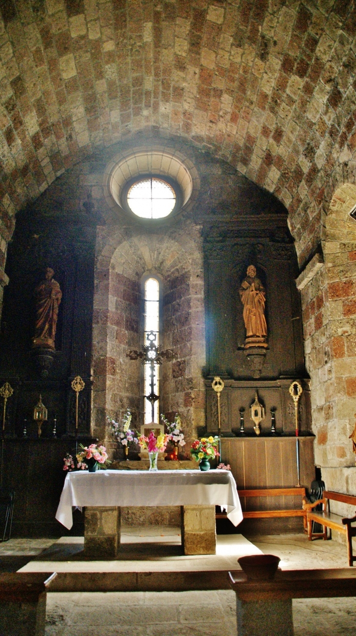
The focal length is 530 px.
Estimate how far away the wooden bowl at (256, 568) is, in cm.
277.3
